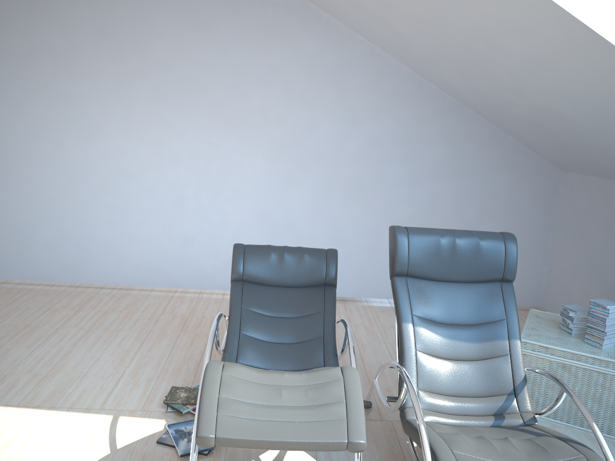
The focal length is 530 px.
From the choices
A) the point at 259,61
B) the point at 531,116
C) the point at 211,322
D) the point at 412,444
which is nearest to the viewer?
the point at 412,444

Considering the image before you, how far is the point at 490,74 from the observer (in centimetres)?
385

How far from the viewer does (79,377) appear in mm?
3640

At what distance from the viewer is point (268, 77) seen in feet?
16.9

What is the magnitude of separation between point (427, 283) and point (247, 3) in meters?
3.34

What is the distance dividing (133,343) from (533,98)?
353 cm

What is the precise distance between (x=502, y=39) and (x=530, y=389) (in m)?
2.24

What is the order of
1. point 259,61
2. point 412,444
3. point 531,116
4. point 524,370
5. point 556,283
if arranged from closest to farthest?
point 412,444 < point 524,370 < point 531,116 < point 259,61 < point 556,283

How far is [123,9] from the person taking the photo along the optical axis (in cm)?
497

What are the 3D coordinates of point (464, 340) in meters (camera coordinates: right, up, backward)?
(0.87, -0.60, -2.94)

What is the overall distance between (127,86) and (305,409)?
402cm

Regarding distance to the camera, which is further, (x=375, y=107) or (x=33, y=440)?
(x=375, y=107)

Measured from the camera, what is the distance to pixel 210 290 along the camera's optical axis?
5.54 m

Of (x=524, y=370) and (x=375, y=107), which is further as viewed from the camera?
(x=375, y=107)

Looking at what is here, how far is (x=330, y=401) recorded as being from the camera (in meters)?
2.19

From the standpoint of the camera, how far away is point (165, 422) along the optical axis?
3185 millimetres

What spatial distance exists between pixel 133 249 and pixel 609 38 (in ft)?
14.7

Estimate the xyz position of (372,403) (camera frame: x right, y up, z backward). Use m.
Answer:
(0.43, -1.16, -3.57)

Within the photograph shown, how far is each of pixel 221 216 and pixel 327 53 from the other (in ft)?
6.28

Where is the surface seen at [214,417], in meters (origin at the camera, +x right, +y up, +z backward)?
(-0.35, -0.71, -2.01)

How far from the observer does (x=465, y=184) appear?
5.43 meters

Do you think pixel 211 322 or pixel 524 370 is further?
pixel 211 322

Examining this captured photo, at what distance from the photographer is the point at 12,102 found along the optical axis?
16.7 ft
